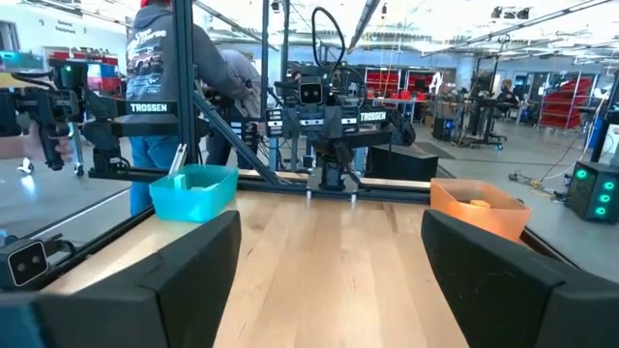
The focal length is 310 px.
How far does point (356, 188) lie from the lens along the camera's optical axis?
0.76 meters

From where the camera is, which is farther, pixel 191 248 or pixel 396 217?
pixel 396 217

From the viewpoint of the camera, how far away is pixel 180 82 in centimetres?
73.5

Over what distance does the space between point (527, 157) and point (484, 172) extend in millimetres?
1168

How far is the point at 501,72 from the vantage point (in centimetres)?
430.7

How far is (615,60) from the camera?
13.207ft

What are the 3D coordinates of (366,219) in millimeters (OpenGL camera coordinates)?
(113, -93, -625)

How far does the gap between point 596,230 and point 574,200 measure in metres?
0.46

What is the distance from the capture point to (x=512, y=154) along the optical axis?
13.644 feet

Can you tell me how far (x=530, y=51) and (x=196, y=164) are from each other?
16.414 ft

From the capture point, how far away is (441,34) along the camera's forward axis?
4.09m

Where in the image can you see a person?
[169, 68]

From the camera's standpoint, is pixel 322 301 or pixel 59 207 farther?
pixel 59 207

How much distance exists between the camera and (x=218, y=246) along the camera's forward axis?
8.1 centimetres

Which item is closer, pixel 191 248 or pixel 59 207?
pixel 191 248

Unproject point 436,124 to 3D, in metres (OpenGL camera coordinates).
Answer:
(1.838, 0.715, -4.495)

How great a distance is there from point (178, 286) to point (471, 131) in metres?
5.07

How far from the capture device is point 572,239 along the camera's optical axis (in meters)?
2.21
